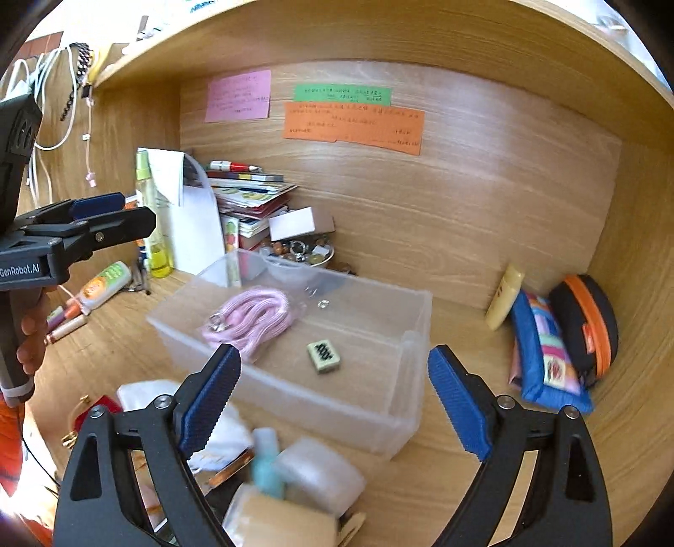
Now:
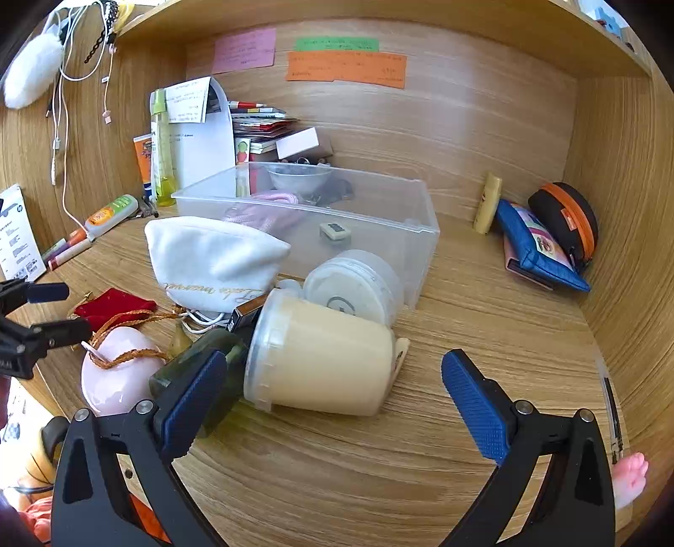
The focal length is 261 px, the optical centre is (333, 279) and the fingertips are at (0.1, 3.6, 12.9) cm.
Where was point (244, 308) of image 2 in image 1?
[219, 477]
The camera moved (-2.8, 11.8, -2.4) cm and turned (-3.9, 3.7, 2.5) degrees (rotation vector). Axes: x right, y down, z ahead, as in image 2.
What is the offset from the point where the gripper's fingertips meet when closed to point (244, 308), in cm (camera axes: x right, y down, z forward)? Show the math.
Same point in image 1: (219, 477)
Lens distortion: too large to triangulate
Depth ≈ 16.0 cm
Right of the camera = (x - centre x) · depth / focal length = (244 - 333) · 16.0 / 261 = -5.5 cm
Down from the camera = (y - centre y) · depth / focal length = (308 - 279) · 16.0 / 261 = 1.8 cm
Offset = (right, down, depth) - fingertips = (-5.5, 1.8, 16.0) - (0.1, 3.6, 12.9) = (-5.6, -1.8, 3.1) cm
Would closing now pinch that exact spot? no
